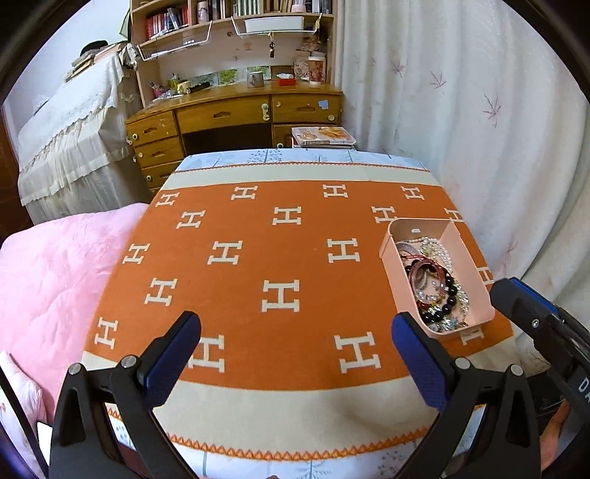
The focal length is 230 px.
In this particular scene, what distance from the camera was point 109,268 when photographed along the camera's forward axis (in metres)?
0.467

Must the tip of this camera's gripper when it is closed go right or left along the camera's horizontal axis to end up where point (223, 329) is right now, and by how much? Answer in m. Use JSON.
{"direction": "left", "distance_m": 0.083}

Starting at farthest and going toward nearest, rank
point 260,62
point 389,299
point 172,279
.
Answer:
point 260,62
point 172,279
point 389,299

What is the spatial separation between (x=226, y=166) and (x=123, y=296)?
36.2cm

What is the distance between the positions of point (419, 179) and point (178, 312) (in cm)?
55.3

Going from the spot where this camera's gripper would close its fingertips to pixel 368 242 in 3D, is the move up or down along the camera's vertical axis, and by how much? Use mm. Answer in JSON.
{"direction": "up", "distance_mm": 47}

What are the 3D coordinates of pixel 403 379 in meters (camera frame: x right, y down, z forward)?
(0.124, 0.146, 0.203)

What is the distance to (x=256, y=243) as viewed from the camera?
0.336 m

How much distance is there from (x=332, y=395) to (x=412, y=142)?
0.674 m

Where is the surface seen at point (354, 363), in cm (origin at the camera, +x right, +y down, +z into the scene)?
(6.7, 12.5, 22.2)

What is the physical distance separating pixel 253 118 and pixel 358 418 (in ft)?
3.839

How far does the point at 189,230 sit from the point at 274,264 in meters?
0.167

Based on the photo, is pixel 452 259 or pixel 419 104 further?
pixel 419 104

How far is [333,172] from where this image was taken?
46.7cm

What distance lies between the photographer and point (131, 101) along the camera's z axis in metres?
0.897

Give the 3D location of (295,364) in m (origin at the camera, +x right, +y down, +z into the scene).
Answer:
(0.001, 0.125, 0.224)

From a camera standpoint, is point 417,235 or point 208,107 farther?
point 208,107

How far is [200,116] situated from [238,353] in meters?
1.129

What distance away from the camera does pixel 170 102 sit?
0.931 meters

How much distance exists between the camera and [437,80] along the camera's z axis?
385 millimetres

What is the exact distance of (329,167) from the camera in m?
0.482

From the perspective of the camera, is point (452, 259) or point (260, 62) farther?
point (260, 62)

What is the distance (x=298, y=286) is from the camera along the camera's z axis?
11.34 inches

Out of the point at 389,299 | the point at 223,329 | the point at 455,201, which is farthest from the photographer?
the point at 455,201

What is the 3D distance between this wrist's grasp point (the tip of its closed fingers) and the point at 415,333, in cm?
7.1

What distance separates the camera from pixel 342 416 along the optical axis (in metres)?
0.183

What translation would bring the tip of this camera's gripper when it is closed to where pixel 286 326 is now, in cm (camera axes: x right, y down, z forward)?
(-0.8, 5.4, 12.3)
